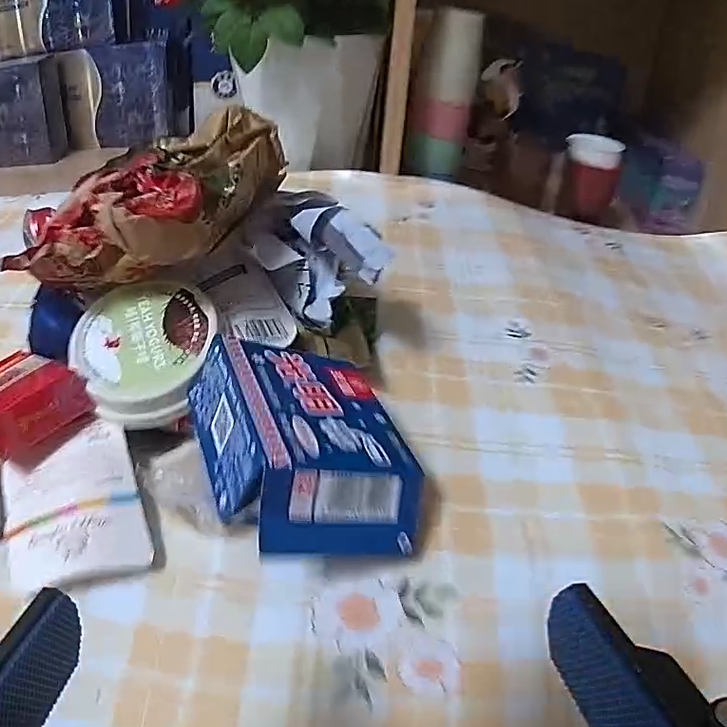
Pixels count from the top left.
How broad is the blue carton at column 292, row 429?
Roughly 9.3 cm

